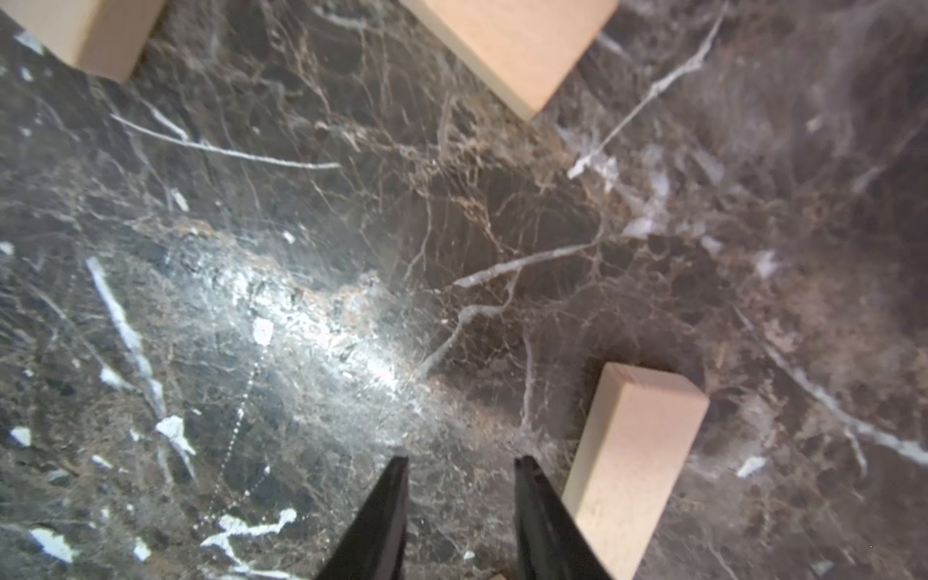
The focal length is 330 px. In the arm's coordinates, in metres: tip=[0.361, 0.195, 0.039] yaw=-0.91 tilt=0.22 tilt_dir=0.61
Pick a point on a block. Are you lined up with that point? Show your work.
Block: pixel (649, 407)
Spot straight below the gripper: (462, 416)
Gap right in the image ≈ 0.060 m
Gap up in the image ≈ 0.014 m
Image right, in the arm's axes = (cos(yaw), sin(yaw)) = (cos(-0.91), sin(-0.91)) = (0.614, -0.790)
Image up, in the arm's axes = (-sin(yaw), cos(yaw)) = (0.790, 0.614)
Move = gap right × image right + gap up × image up = 0.060 × (0.614, -0.790) + 0.014 × (0.790, 0.614) = (0.048, -0.039) m
Goal = tip + move = (0.361, 0.195) + (0.048, -0.039) = (0.409, 0.156) m
Length of the move = √(0.048² + (-0.039)²) = 0.062 m
Lined up (within 0.02 m)? 0.062 ≥ 0.02, so no
